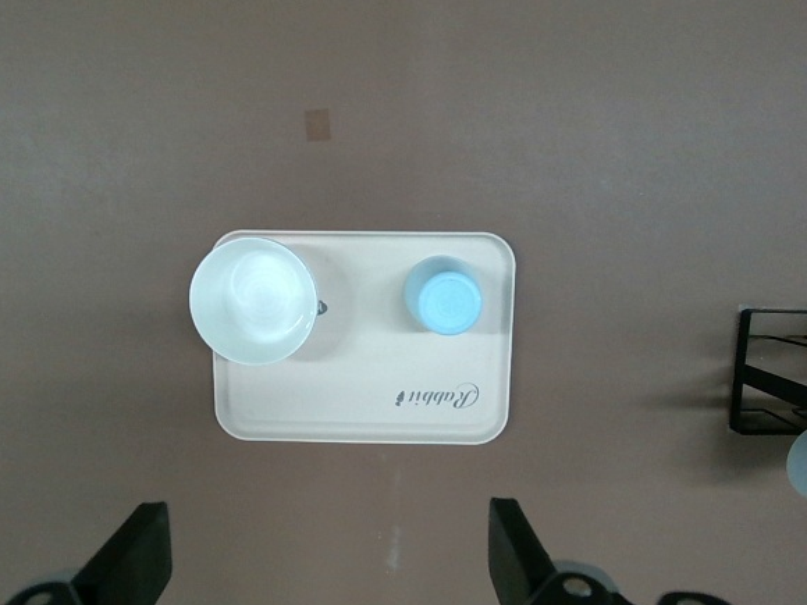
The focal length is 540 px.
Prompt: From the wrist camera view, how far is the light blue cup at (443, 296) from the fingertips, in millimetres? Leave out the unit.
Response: 312

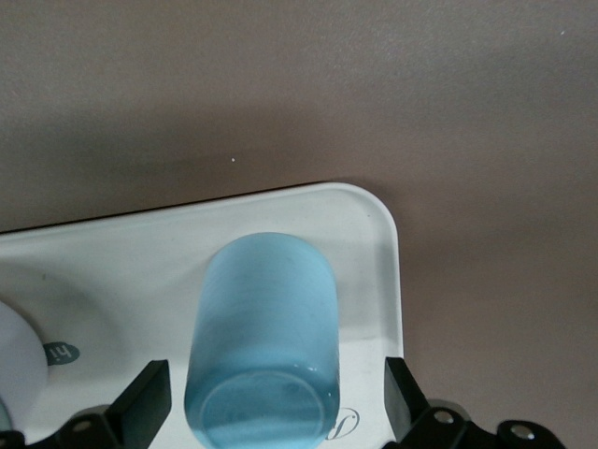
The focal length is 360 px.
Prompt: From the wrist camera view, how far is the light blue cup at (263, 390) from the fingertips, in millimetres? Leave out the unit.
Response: 43

